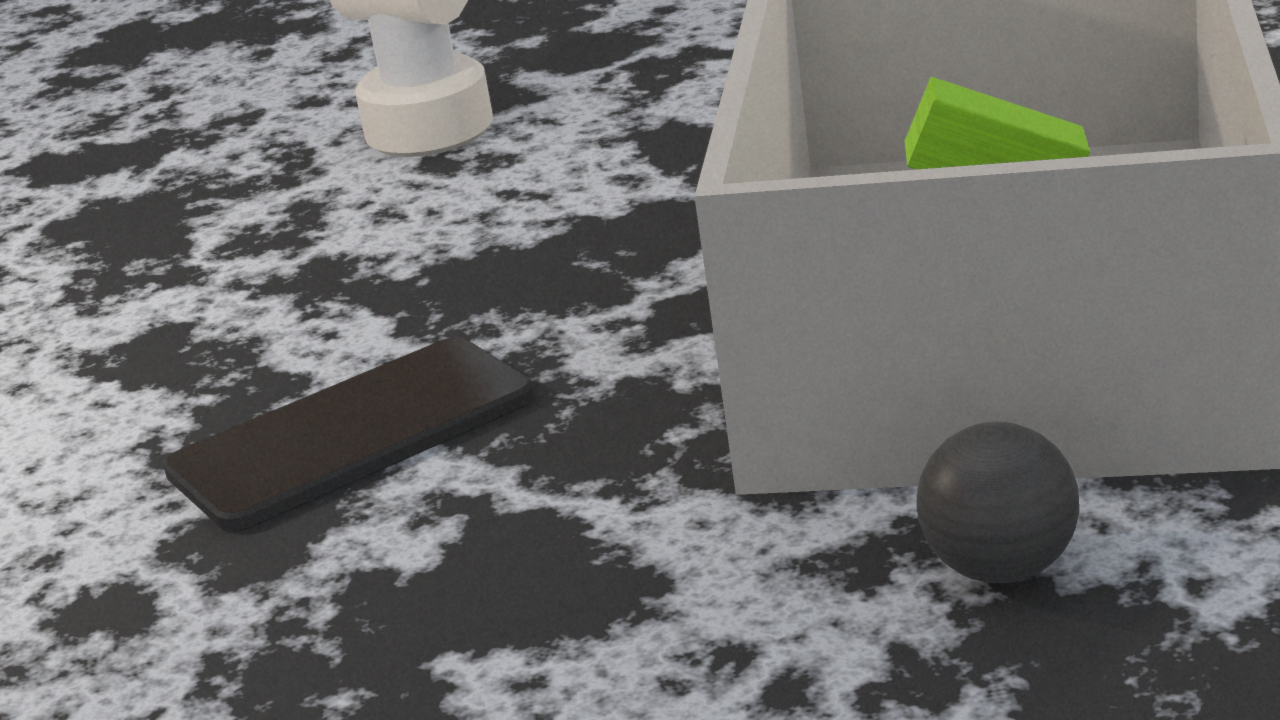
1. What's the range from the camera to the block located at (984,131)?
Close to 775 mm.
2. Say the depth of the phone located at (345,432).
That's 859 mm.
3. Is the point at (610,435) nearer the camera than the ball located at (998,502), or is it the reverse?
The ball located at (998,502) is nearer the lens.
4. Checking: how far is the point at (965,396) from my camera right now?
It's roughly 760 mm from the lens.
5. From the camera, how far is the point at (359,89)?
It's roughly 1142 mm from the lens.
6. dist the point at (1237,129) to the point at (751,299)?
They're about 211 mm apart.
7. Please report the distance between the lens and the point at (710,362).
886 mm or so.
